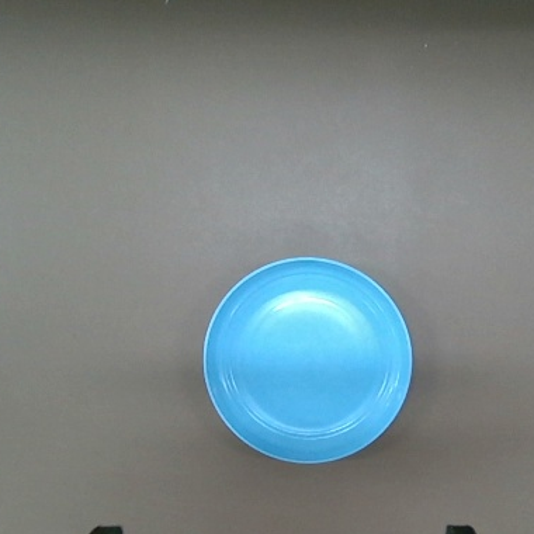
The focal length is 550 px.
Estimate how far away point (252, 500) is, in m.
0.555
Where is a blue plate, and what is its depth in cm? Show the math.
Location: (308, 353)
Endpoints: (204, 360), (411, 360)
Apparent span = 411 − 204 = 207 px
Physical span ≈ 19.6 cm
Depth = focal length × physical span / apparent span = 550 × 19.6 / 207 = 52.1 cm
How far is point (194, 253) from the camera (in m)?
0.531
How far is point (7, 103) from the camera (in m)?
0.518
